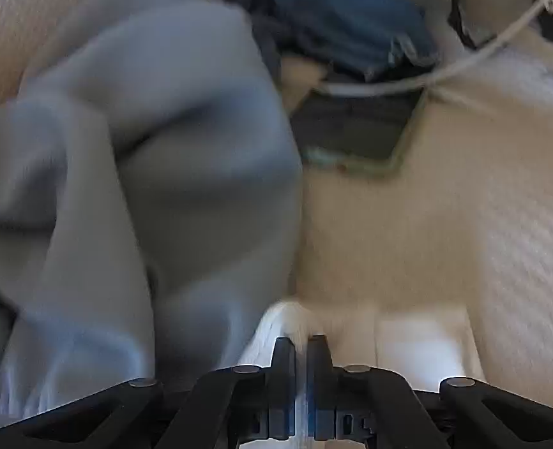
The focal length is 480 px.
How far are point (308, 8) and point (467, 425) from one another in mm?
353

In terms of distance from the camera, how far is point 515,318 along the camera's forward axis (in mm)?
196

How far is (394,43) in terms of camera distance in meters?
0.320

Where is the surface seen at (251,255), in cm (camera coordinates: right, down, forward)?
(-1.2, 1.4, 22.1)

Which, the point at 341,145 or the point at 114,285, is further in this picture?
the point at 341,145

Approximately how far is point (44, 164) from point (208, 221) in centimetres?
9.4

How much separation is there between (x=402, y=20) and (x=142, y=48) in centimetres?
19.3

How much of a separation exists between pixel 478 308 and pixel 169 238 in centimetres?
15.3

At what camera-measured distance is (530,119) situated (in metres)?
0.277

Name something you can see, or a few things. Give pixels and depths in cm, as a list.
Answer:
- dark phone (357, 133): 28.1 cm

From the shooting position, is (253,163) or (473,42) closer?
(253,163)

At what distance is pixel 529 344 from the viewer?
0.611 ft

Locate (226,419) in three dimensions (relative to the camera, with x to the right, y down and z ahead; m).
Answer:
(-0.008, 0.032, 0.073)

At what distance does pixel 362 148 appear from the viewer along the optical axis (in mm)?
273

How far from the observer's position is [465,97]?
30.3cm

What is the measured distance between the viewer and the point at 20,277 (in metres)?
0.224

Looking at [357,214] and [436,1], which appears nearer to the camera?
[357,214]

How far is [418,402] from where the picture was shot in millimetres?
74
